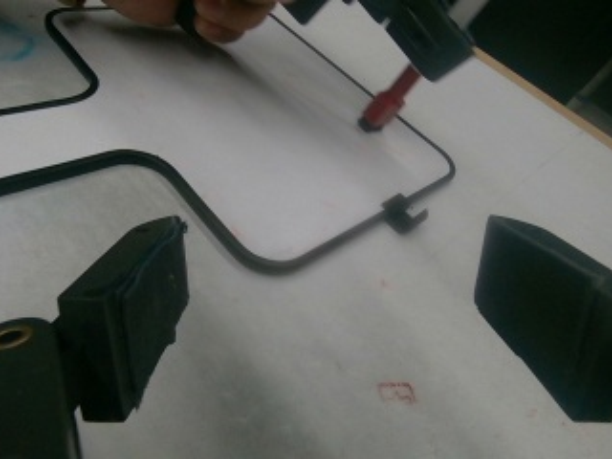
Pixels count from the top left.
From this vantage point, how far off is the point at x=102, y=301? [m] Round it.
0.06
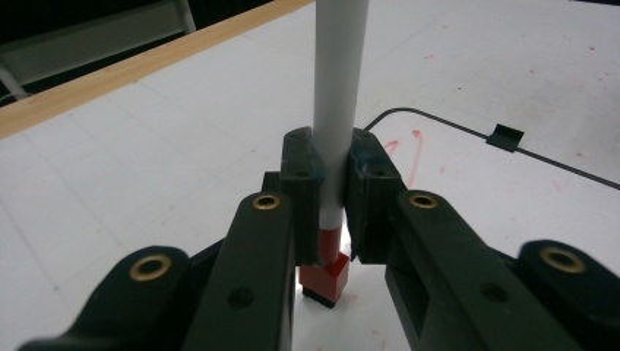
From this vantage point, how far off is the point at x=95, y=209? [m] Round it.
0.18
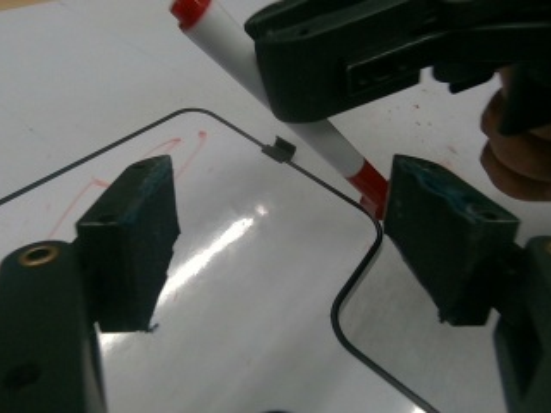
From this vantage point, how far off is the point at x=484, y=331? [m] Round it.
0.20
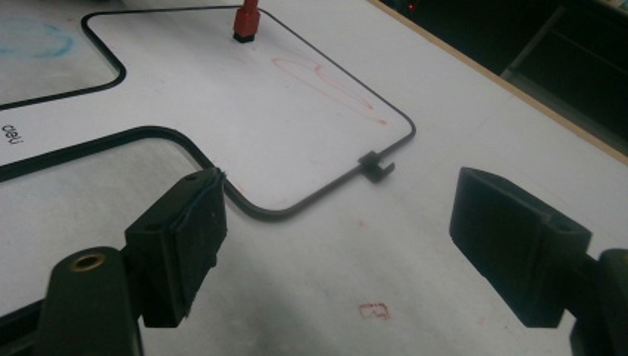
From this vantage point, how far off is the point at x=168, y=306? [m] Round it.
0.07
